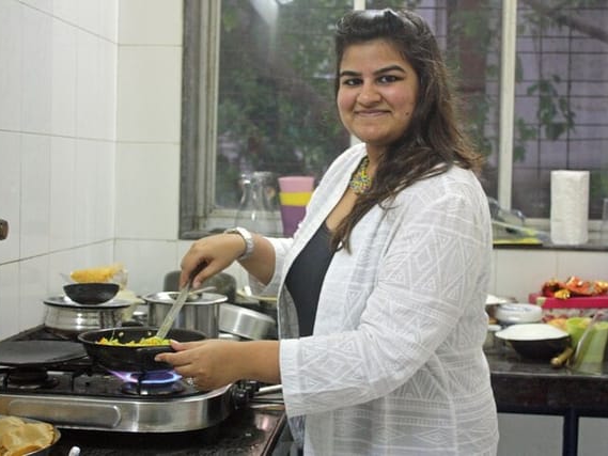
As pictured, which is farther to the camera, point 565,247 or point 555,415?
point 565,247

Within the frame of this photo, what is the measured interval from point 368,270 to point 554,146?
1.72 metres

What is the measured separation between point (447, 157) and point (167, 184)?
1656 millimetres

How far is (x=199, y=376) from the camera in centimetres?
140

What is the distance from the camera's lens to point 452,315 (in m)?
1.41

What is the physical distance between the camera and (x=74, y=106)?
262cm

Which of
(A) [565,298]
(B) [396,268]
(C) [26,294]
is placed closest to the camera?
(B) [396,268]

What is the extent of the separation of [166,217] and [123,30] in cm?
60

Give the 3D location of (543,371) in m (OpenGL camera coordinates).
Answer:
(0.57, -0.34, -2.31)

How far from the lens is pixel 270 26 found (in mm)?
3134

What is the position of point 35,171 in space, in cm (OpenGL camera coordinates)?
(-64, 14, -233)

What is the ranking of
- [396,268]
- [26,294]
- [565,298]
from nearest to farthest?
[396,268] → [26,294] → [565,298]

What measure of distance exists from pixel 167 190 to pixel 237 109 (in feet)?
1.19

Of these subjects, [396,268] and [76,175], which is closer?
[396,268]

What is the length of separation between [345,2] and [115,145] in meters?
0.85

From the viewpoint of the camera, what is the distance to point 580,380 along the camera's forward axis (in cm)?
224

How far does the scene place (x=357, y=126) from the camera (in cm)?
159

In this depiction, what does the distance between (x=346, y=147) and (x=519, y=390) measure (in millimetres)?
1146

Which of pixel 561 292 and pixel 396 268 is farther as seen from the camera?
pixel 561 292

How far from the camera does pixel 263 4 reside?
10.3 feet

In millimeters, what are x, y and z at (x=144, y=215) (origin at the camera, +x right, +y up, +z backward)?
(-500, 40, -3060)

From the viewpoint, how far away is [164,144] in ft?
10.0

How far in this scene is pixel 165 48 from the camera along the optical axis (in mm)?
3038
